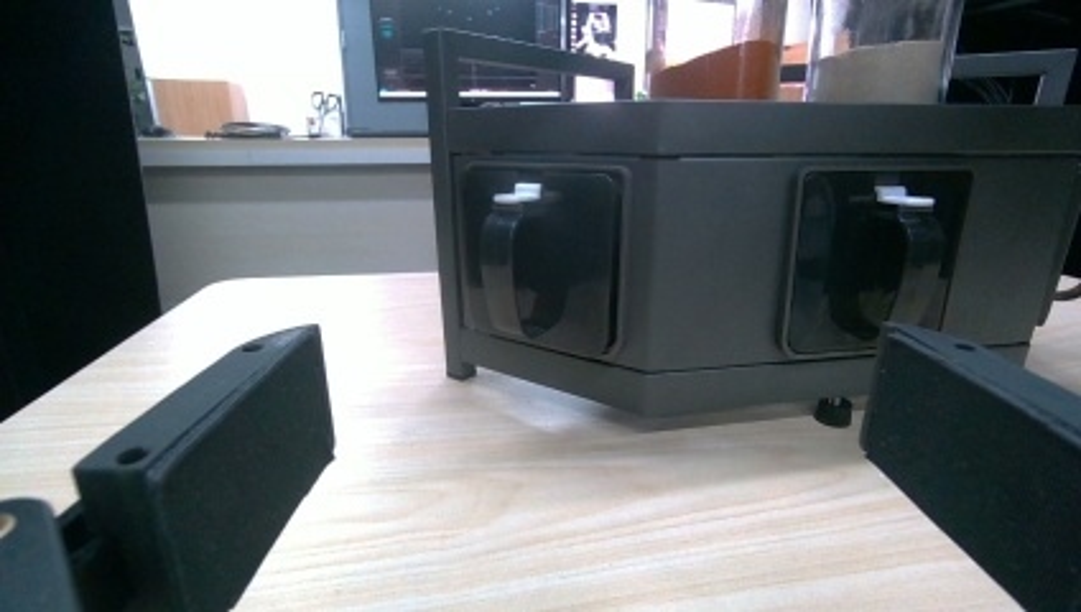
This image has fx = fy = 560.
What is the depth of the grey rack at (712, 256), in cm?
25.3
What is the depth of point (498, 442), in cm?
25.8
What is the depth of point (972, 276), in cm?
27.1
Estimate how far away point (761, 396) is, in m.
0.27
